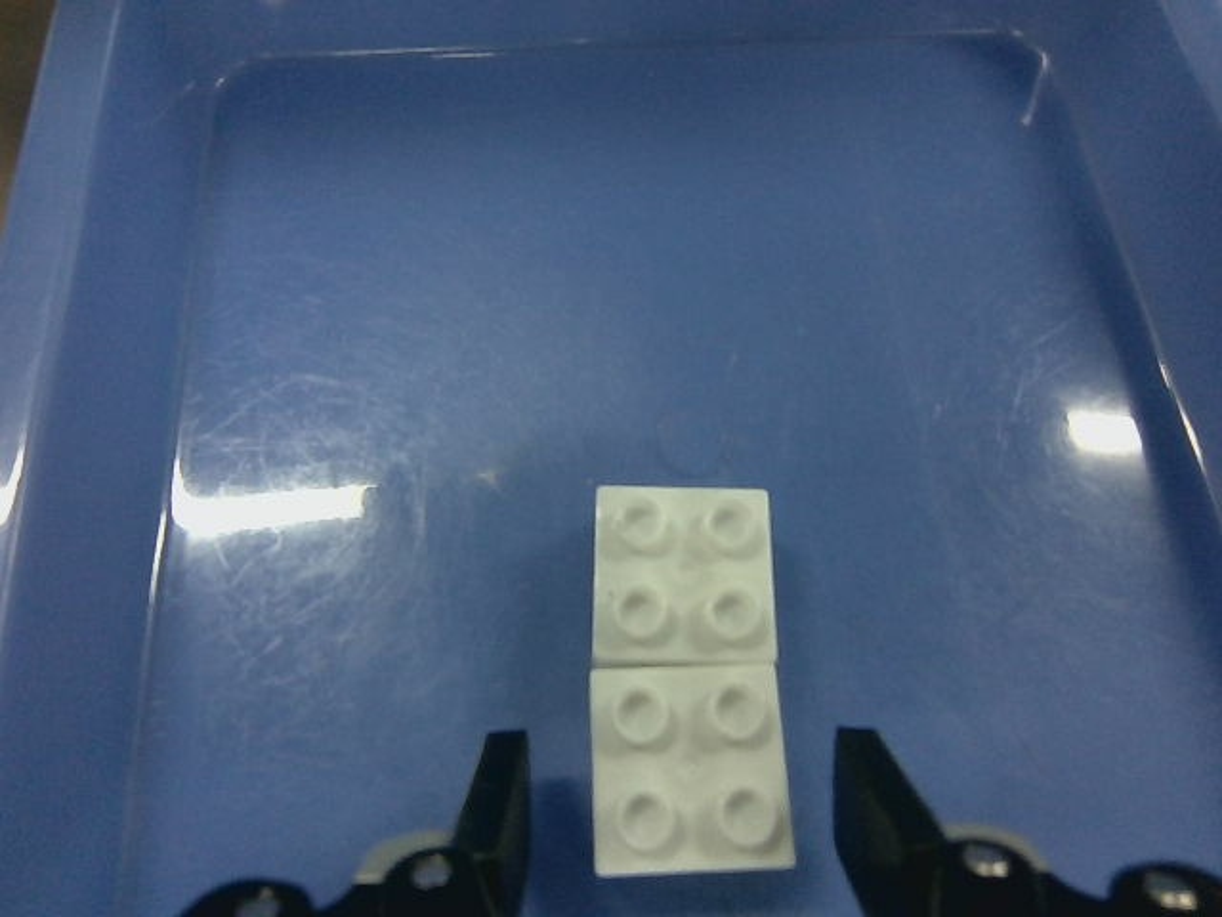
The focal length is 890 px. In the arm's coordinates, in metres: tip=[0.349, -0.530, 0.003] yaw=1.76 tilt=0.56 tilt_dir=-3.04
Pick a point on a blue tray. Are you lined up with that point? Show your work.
Blue tray: pixel (380, 287)
Going straight down, the gripper lands at: (680, 778)
Error right in the picture ≈ -0.064 m
Error up in the picture ≈ 0.107 m
Picture right, in the arm's axes = (cos(yaw), sin(yaw)) = (cos(1.76), sin(1.76)) = (-0.188, 0.982)
Picture up, in the arm's axes = (-sin(yaw), cos(yaw)) = (-0.982, -0.188)
Move = error right · picture right + error up · picture up = -0.064 · (-0.188, 0.982) + 0.107 · (-0.982, -0.188) = (-0.093, -0.083) m
New position = tip + move = (0.349, -0.530) + (-0.093, -0.083) = (0.256, -0.613) m
Length of the move = √((-0.093)² + (-0.083)²) = 0.125 m
Lined up (within 0.02 m)? 0.125 ≥ 0.02, so no
